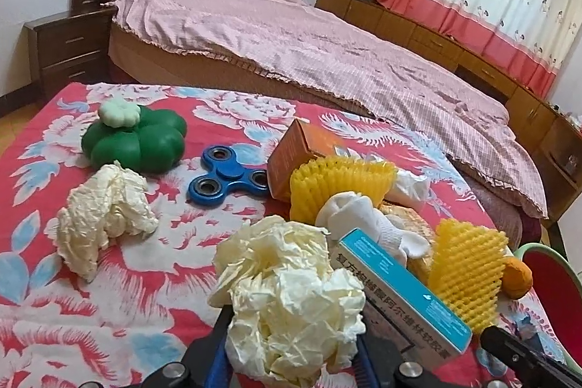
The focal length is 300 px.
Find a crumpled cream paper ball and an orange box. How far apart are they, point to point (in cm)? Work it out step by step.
Crumpled cream paper ball: at (291, 295), depth ≈ 9.2 cm
Orange box: at (300, 148), depth ≈ 19.2 cm
Offset across the image ≈ 7.6 cm
Depth offset = 19.2 - 9.2 = 10.0 cm
Straight-line distance = √(offset across the image² + depth offset²) = √(7.6² + 10.0²) = 12.6 cm
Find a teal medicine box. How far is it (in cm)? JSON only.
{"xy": [403, 300], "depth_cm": 13.8}
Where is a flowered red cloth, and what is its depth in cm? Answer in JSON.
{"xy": [57, 353], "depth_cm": 11.2}
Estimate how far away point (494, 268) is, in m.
0.189
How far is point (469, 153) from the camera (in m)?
0.646
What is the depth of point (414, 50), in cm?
237.2
